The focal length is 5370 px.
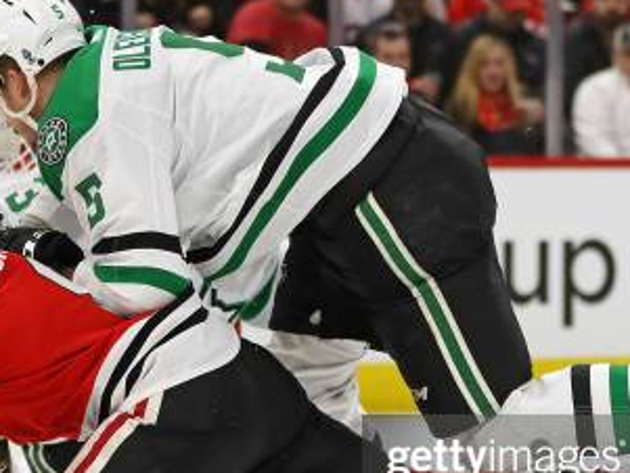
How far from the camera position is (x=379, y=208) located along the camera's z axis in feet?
27.7

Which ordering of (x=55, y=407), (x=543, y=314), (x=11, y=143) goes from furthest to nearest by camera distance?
(x=543, y=314) > (x=11, y=143) > (x=55, y=407)

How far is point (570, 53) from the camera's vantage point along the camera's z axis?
55.3ft

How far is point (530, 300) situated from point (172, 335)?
8.56 meters

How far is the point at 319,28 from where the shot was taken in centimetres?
1653

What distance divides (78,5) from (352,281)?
25.6ft

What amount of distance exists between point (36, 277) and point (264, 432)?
0.41 m

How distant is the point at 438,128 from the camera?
8.64m

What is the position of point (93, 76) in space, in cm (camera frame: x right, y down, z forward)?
(-33, -24, 799)

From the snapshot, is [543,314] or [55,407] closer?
[55,407]

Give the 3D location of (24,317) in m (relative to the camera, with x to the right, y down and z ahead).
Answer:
(-0.41, 0.11, 7.55)

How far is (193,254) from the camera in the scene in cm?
847

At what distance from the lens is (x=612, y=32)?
56.0 ft

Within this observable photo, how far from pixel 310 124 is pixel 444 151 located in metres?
0.28

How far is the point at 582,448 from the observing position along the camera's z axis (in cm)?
833

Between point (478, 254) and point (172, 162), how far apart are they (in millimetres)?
632

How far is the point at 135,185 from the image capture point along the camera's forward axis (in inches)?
308

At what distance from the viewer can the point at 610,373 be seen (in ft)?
27.7

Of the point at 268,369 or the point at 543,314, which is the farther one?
the point at 543,314

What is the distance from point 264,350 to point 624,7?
9.26 metres

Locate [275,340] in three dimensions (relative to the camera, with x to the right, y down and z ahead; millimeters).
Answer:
(-67, 175, 9045)

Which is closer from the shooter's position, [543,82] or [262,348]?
[262,348]

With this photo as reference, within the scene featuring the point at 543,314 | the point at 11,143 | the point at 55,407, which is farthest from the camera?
the point at 543,314
